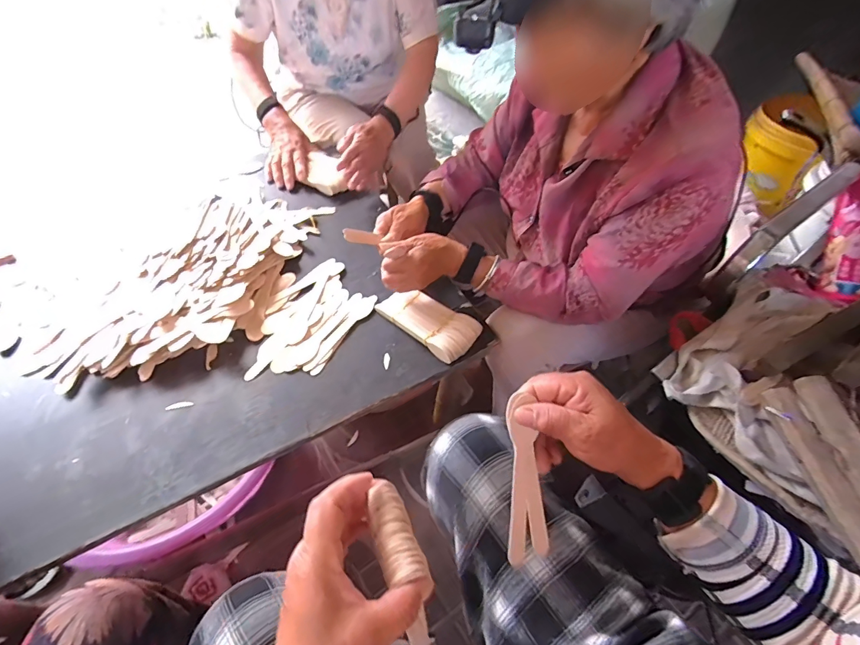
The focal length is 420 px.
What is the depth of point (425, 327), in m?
0.637
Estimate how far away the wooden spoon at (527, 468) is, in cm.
36.4
